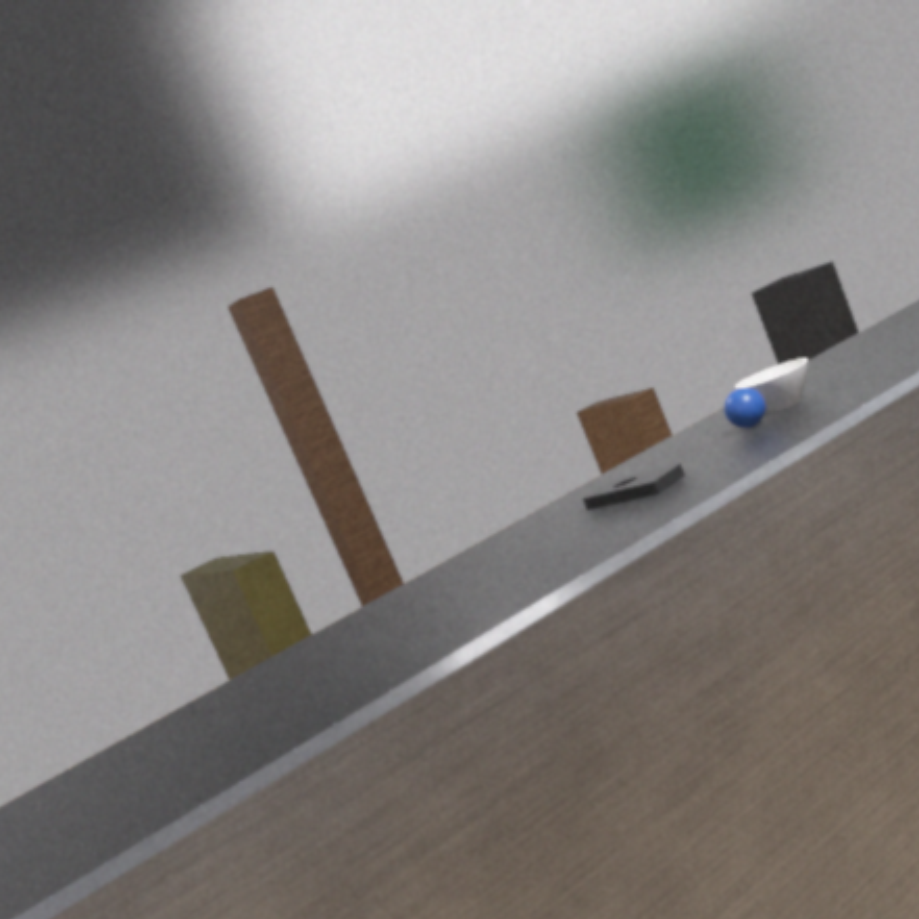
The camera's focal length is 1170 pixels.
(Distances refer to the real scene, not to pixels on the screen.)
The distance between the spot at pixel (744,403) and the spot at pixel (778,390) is 5 cm.
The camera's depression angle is 6 degrees.
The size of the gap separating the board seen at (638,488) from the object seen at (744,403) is 12 cm.
